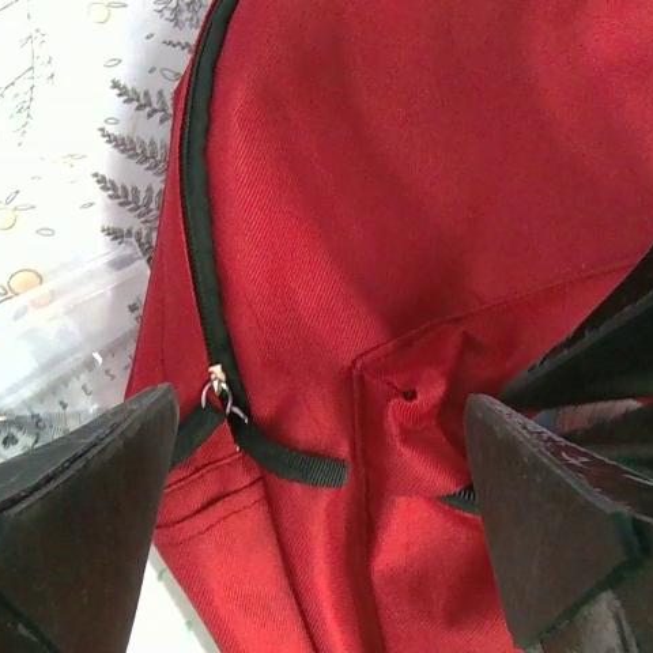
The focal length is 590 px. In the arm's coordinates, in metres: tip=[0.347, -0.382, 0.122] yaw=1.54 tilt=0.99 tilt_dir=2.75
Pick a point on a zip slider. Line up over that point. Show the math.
Zip slider: at (218, 384)
Where the gripper would land: (253, 394)
Error right in the picture: about -0.012 m
Error up in the picture: about 0.004 m
Picture right, in the arm's axes = (cos(yaw), sin(yaw)) = (cos(1.54), sin(1.54)) = (0.031, 1.000)
Picture up, in the arm's axes = (-sin(yaw), cos(yaw)) = (-1.000, 0.031)
Move = error right * picture right + error up * picture up = -0.012 * (0.031, 1.000) + 0.004 * (-1.000, 0.031) = (-0.004, -0.012) m
New position = tip + move = (0.347, -0.382) + (-0.004, -0.012) = (0.343, -0.394) m
Distance to move = sqrt((-0.004)^2 + (-0.012)^2) = 0.013 m
Lined up before the move (within 0.02 m)? 0.013 < 0.02, so yes
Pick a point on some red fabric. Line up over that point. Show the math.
Red fabric: at (459, 143)
Where the gripper would land: (253, 394)
Error right in the picture: about 0.084 m
Error up in the picture: about 0.095 m
Picture right, in the arm's axes = (cos(yaw), sin(yaw)) = (cos(1.54), sin(1.54)) = (0.031, 1.000)
Picture up, in the arm's axes = (-sin(yaw), cos(yaw)) = (-1.000, 0.031)
Move = error right * picture right + error up * picture up = 0.084 * (0.031, 1.000) + 0.095 * (-1.000, 0.031) = (-0.092, 0.087) m
New position = tip + move = (0.347, -0.382) + (-0.092, 0.087) = (0.255, -0.295) m
Distance to move = sqrt((-0.092)^2 + 0.087^2) = 0.127 m
Lined up before the move (within 0.02 m)? 0.127 >= 0.02, so no
